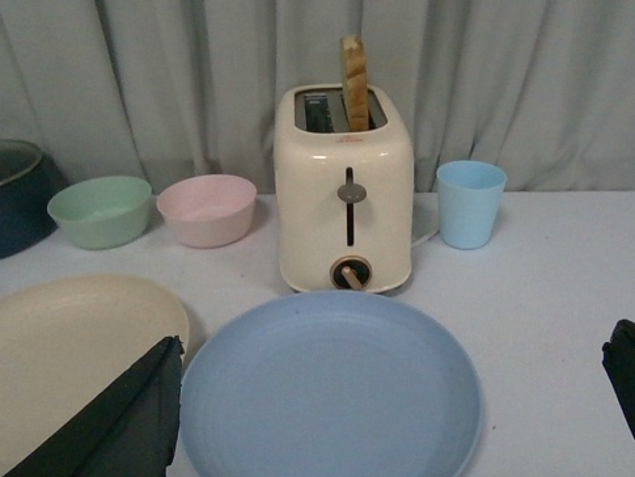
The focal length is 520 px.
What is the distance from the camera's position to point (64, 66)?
0.616 m

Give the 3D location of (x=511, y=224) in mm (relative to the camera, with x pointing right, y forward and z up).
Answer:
(242, 645, 17)

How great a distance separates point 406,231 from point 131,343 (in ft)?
0.903

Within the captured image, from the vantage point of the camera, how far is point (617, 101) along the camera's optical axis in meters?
0.628

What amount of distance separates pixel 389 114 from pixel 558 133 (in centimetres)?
27.9

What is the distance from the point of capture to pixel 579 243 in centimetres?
60.7

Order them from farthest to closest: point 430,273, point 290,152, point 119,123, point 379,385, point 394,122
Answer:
point 119,123, point 430,273, point 394,122, point 290,152, point 379,385

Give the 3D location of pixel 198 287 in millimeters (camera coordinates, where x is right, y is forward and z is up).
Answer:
(-126, 557, -52)

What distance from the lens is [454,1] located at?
575 millimetres

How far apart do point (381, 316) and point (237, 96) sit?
0.322 m

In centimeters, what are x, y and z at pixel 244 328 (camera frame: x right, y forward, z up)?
(-6.4, 46.4, -7.9)

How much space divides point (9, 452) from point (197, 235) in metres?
0.284

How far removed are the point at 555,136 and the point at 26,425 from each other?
0.650 metres

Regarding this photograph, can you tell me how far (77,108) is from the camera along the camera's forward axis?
0.650 m

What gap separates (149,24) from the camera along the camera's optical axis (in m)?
0.597

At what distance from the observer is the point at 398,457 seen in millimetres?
367

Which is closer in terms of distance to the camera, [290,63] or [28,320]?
[28,320]

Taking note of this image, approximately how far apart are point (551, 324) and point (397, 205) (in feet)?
0.617

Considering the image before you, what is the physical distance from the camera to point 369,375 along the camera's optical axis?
434 mm

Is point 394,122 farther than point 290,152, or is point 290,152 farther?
point 394,122

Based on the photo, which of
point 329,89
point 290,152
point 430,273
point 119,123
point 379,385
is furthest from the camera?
point 119,123

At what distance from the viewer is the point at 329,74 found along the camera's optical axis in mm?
614

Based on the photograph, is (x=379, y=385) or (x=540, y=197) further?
(x=540, y=197)
